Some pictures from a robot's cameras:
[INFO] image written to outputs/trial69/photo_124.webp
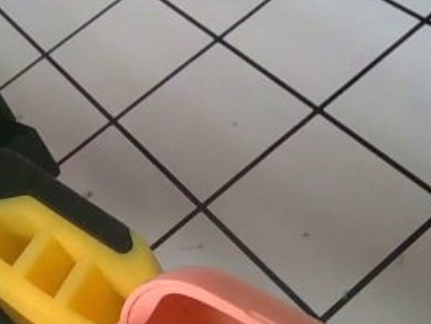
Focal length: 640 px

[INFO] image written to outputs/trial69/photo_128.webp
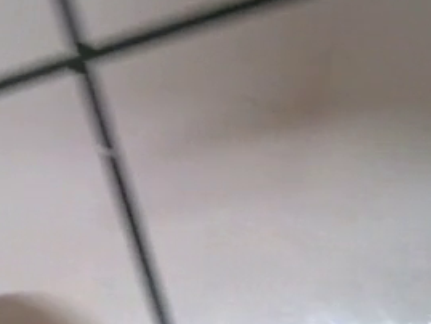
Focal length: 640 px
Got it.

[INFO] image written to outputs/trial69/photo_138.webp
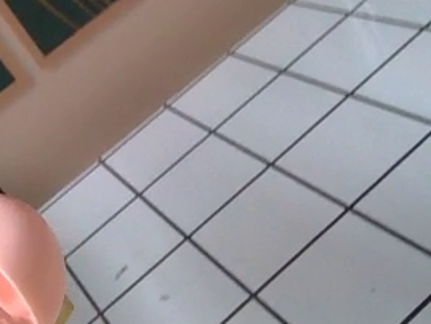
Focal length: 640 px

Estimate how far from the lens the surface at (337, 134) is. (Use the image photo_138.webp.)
roughly 572 millimeters

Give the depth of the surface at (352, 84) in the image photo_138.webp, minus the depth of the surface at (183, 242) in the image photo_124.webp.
226 millimeters

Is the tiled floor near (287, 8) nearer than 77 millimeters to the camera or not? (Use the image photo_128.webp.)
nope

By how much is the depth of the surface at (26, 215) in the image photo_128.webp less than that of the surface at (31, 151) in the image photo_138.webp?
592 millimeters

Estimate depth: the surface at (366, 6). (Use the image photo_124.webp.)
roughly 465 millimeters

